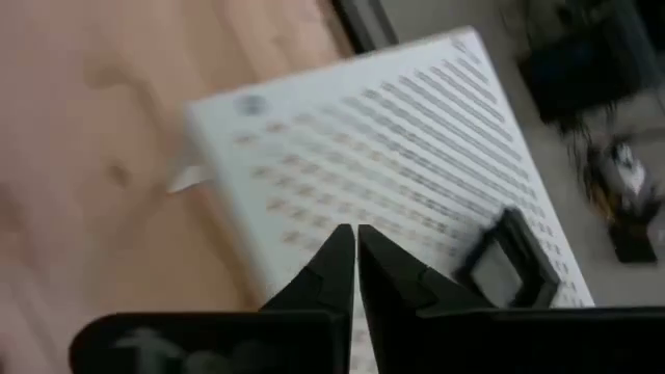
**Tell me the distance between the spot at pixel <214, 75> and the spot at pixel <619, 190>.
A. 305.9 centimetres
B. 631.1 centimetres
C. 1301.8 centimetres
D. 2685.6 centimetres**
A.

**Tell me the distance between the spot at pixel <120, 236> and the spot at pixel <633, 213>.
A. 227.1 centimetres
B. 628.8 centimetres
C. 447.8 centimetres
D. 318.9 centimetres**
D.

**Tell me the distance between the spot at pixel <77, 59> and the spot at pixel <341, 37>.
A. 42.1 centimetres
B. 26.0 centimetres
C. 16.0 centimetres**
B.

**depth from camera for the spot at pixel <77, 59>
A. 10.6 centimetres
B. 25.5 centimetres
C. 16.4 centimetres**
B.

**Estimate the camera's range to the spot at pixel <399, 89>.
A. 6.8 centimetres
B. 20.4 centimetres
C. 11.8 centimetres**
B.

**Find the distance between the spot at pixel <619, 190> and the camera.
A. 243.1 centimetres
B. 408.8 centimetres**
A.

